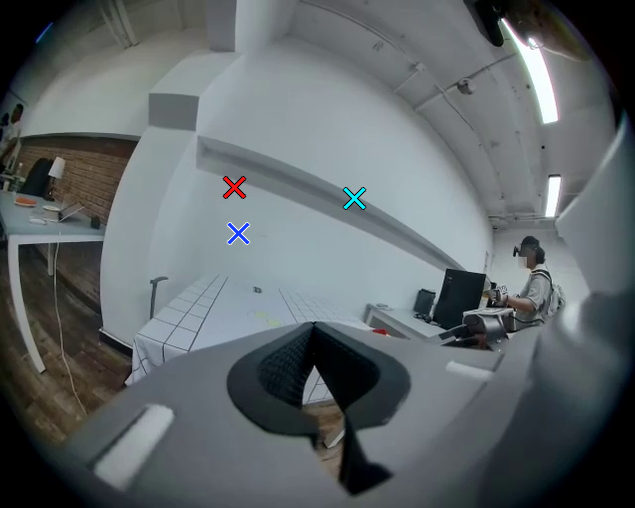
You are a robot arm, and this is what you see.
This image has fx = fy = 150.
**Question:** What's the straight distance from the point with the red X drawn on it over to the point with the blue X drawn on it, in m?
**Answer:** 0.295

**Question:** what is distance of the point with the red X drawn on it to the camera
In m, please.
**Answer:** 0.817

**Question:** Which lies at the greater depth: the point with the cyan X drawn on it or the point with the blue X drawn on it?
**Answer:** point with the cyan X drawn on it

